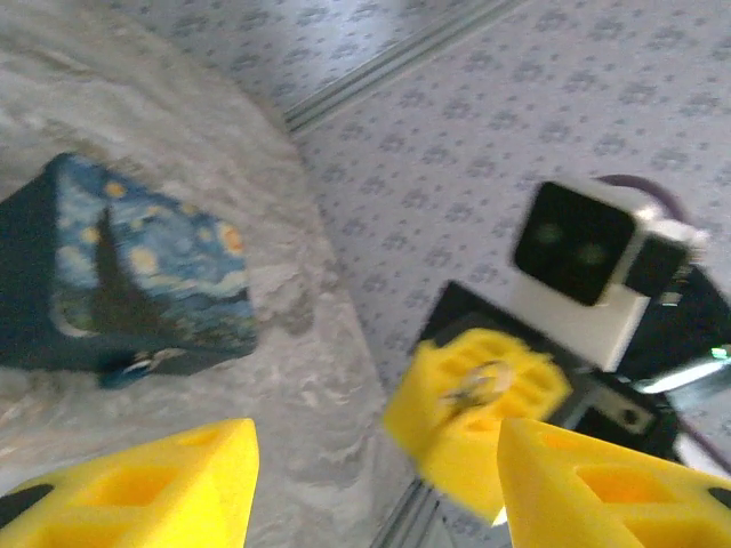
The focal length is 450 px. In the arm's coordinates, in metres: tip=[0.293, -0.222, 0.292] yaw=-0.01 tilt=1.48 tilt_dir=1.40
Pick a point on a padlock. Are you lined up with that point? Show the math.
Padlock: pixel (138, 280)
Going straight down, the gripper lands: left of the picture
Offset right in the picture ≈ 0.002 m
Offset up in the picture ≈ 0.190 m
Picture right, in the arm's axes = (cos(yaw), sin(yaw)) = (cos(-0.01), sin(-0.01)) = (1.000, -0.010)
Picture up, in the arm's axes = (-sin(yaw), cos(yaw)) = (0.010, 1.000)
Move = offset right · picture right + offset up · picture up = 0.002 · (1.000, -0.010) + 0.190 · (0.010, 1.000) = (0.004, 0.190) m
Goal = tip + move = (0.293, -0.222) + (0.004, 0.190) = (0.297, -0.032) m
Length of the move = √(0.004² + 0.190²) = 0.190 m
Lined up (within 0.02 m)? 0.190 ≥ 0.02, so no
